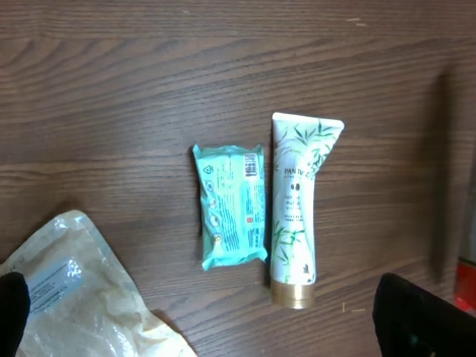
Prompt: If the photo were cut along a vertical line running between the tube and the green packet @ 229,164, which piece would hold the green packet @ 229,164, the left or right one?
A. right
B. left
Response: B.

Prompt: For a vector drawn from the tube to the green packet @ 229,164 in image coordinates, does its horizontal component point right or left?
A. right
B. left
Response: B.

